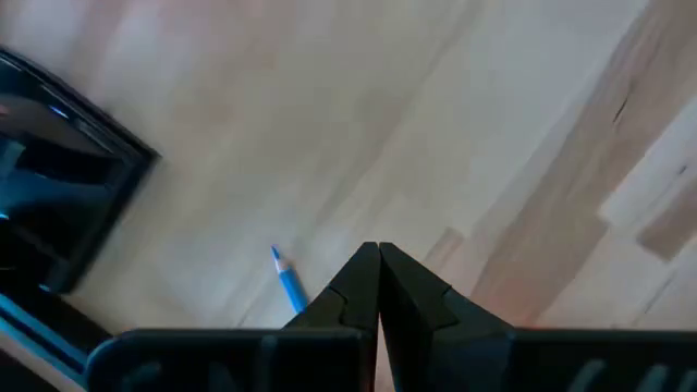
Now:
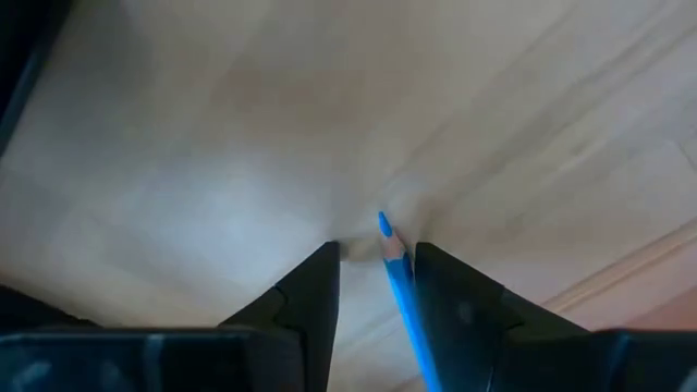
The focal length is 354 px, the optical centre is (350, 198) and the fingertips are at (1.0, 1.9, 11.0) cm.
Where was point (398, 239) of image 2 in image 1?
[284, 259]
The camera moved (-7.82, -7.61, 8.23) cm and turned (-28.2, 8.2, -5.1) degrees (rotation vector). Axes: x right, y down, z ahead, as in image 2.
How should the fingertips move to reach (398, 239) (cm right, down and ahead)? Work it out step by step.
Same point in image 1: (284, 259)
Lens distortion: small
With the camera's turn undone = (284, 259) rotated by (28.2, -8.2, 5.1) degrees = (227, 69)
Parallax in x = 227 − 398 = -171 px
Pixels from centre = 227 − 350 = -123 px
Depth = (focal length × move right − pixels from centre × move ahead) / parallax = (354 × (-7.82) − (-123) × 8.23) / (-171) = (-2768.28 − (-1012.29)) / (-171) = -1755.99 / (-171) = 10.3 cm
Right of the camera = (x − centre x) × depth / focal length = (398 − 350) × 10.3 / 354 = 1.4 cm
Down from the camera = (y − centre y) × depth / focal length = (239 − 198) × 10.3 / 354 = 1.2 cm
Offset = (right, down, depth) − fingertips = (1.4, 1.2, 10.3) − (1.0, 1.9, 11.0) = (0.4, -0.7, -0.7) cm
Is that point where the fingertips would close? yes
